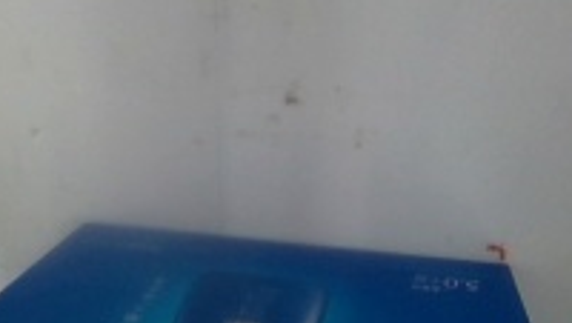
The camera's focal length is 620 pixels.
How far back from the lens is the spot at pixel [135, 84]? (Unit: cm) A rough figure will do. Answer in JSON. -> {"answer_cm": 34}
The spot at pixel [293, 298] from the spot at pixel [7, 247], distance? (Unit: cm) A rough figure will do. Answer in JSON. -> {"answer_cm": 20}
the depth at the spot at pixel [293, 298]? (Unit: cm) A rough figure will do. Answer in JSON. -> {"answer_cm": 30}
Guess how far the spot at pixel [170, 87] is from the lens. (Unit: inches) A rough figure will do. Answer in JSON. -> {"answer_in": 13}
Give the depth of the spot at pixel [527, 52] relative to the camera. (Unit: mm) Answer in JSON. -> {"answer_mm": 308}
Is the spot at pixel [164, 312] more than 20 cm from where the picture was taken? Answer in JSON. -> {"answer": true}
